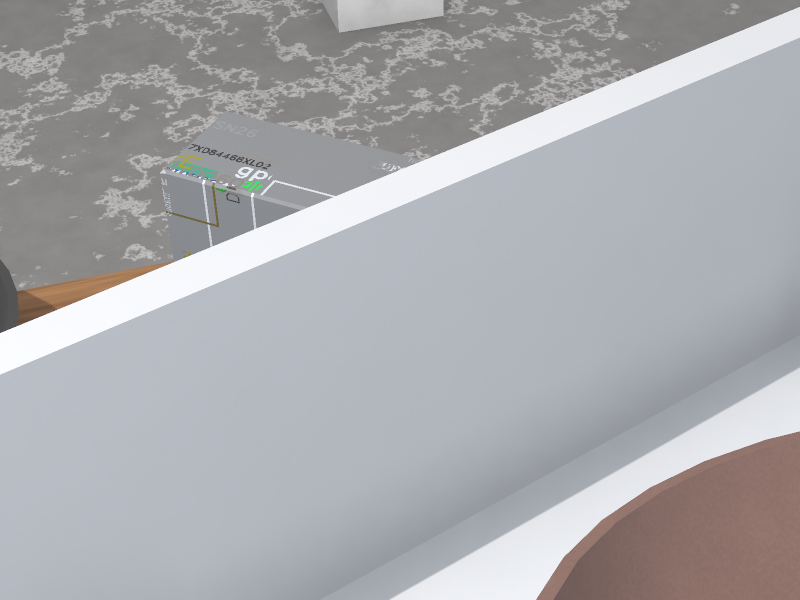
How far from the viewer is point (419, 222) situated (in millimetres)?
323

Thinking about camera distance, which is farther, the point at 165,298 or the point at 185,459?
the point at 185,459

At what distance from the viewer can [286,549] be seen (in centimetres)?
35.8

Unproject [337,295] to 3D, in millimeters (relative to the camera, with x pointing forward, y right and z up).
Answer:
(320, -14, 1)

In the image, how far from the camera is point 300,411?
1.094 ft

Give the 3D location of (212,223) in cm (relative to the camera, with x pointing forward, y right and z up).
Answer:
(38.3, -5.1, 2.1)

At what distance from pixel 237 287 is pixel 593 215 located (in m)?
0.105

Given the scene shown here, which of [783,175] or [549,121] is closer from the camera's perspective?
[549,121]

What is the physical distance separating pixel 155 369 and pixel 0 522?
0.045 m

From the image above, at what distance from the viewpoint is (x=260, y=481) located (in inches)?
13.32

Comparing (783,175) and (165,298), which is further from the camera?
(783,175)

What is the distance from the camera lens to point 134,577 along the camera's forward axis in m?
0.330

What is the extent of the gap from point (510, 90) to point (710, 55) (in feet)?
5.529

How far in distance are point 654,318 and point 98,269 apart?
1.397 metres

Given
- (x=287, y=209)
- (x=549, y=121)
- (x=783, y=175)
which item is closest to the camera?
(x=549, y=121)

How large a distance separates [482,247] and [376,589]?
0.336 feet

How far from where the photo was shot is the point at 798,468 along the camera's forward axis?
0.294 metres

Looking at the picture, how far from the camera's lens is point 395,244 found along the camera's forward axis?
0.323 metres

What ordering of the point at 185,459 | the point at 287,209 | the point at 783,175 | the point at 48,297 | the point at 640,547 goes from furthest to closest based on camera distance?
the point at 48,297
the point at 783,175
the point at 287,209
the point at 185,459
the point at 640,547

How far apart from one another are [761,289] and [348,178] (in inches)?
5.42

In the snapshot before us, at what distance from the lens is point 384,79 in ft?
6.771

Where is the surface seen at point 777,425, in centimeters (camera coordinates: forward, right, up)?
(42.6, 11.4, -3.8)

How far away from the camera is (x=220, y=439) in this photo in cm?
32.2
